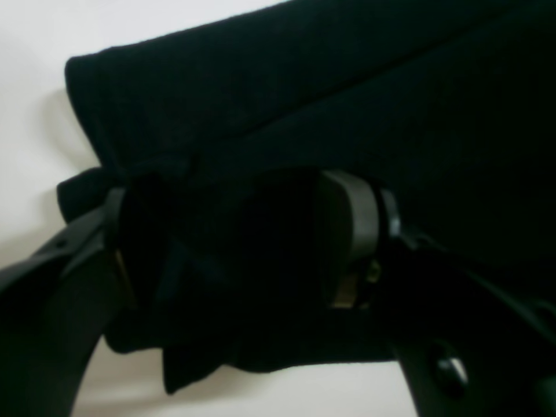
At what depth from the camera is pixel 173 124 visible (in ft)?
0.371

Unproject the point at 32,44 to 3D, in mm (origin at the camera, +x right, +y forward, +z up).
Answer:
(-97, 116, 65)

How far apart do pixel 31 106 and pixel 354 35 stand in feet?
0.427

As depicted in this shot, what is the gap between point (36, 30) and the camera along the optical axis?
115mm

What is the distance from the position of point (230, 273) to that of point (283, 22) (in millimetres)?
92

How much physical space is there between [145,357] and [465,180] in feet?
0.533

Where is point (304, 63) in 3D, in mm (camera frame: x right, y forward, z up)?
(9, 114, 52)

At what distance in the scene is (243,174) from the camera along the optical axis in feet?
0.374

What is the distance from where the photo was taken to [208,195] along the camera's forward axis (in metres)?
0.114

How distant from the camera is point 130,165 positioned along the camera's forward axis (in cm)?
11.1

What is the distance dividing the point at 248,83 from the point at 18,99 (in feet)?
0.319

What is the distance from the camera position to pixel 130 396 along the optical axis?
156 millimetres

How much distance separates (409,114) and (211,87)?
0.072 metres

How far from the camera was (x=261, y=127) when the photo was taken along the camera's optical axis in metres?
0.116

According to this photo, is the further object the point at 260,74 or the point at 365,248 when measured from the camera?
the point at 260,74

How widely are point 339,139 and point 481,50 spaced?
6.0 cm

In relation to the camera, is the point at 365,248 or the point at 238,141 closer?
the point at 365,248

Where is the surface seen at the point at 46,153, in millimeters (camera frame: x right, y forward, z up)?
(-99, 125, 23)

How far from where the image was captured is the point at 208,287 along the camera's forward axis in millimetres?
118

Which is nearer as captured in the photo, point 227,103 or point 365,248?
point 365,248

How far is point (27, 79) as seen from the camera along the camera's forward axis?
0.119 metres
